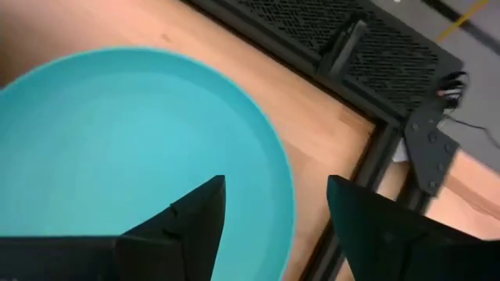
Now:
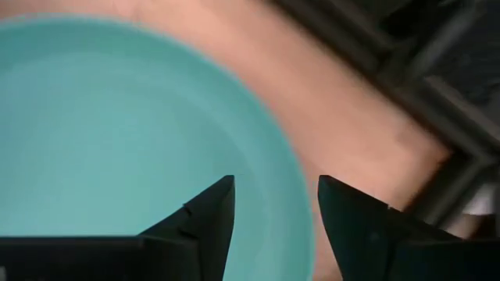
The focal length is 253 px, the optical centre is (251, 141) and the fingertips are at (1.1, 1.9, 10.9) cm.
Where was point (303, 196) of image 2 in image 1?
[290, 179]
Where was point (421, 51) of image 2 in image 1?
[337, 59]
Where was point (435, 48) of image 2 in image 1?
[345, 57]
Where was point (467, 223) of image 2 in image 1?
[396, 170]
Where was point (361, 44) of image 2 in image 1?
[301, 58]
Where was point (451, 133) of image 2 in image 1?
[371, 109]
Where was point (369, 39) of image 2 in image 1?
[305, 54]
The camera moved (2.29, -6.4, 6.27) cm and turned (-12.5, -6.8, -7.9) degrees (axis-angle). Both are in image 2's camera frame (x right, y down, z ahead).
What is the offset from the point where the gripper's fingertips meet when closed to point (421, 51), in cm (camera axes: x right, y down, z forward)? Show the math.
Match in image 1: (337, 59)
Lens distortion: small
Corrected for the turn = (337, 59) rotated by (12.5, 6.8, 7.9) degrees = (400, 3)
Parallax in y = 3 − 51 = -48 px
Pixels from centre = 3 − 141 = -138 px
Depth = (focal length × move down − pixels from centre × move ahead) / parallax = (253 × (-6.4) − (-138) × 6.27) / (-48) = (-1619.2 − (-865.26)) / (-48) = -753.94 / (-48) = 15.7 cm
Right of the camera ≈ 10.7 cm
Down from the camera ≈ -5.7 cm
Offset = (right, down, depth) − fingertips = (10.7, -5.7, 15.7) − (1.1, 1.9, 10.9) = (9.6, -7.6, 4.8) cm
Is that point where the fingertips would close? no
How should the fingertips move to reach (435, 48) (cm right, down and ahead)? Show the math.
Match in image 1: (345, 57)
Lens distortion: small
Corrected for the turn = (345, 57) rotated by (12.5, 6.8, 7.9) degrees = (410, 1)
Parallax in y = 1 − 48 = -47 px
Pixels from centre = 1 − 141 = -140 px
Depth = (focal length × move down − pixels from centre × move ahead) / parallax = (253 × (-6.4) − (-140) × 6.27) / (-47) = (-1619.2 − (-877.8)) / (-47) = -741.4 / (-47) = 15.8 cm
Right of the camera = (x − centre x) × depth / focal length = (435 − 251) × 15.8 / 253 = 11.5 cm
Down from the camera = (y − centre y) × depth / focal length = (48 − 141) × 15.8 / 253 = -5.8 cm
Offset = (right, down, depth) − fingertips = (11.5, -5.8, 15.8) − (1.1, 1.9, 10.9) = (10.4, -7.7, 4.9) cm
Is that point where the fingertips would close? no
